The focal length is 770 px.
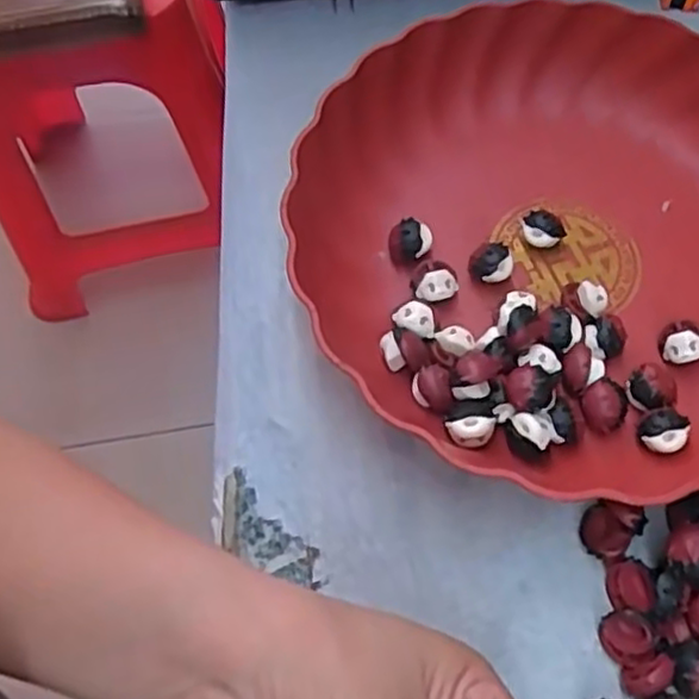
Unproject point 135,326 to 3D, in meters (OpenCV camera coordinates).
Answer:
(-0.324, -0.042, 1.256)

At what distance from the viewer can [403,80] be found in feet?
1.204

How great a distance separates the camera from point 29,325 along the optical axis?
127.8 centimetres

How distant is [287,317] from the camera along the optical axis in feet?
1.146

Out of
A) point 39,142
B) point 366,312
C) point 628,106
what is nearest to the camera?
point 366,312

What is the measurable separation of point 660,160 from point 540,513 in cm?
19.8

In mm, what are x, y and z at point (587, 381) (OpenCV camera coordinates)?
(98, 13, 313)

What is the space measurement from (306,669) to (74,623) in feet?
0.294

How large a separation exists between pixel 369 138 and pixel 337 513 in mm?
170

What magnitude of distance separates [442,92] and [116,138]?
1.379 metres

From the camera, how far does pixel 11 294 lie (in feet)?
4.136

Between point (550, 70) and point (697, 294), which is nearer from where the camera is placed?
point (697, 294)

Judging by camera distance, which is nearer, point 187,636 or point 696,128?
point 187,636

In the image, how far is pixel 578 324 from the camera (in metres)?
0.325

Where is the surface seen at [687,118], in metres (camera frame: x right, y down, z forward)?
(0.175, -0.119, 0.370)

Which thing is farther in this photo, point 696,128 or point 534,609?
point 696,128

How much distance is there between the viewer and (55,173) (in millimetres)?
1551

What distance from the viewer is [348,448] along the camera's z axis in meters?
0.322

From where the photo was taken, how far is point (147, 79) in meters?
0.931

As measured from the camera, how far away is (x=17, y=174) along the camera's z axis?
1175 mm

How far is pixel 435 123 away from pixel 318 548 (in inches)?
8.25

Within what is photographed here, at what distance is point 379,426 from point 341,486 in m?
0.027

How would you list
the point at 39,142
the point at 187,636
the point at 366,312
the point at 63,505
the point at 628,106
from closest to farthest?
the point at 187,636
the point at 63,505
the point at 366,312
the point at 628,106
the point at 39,142
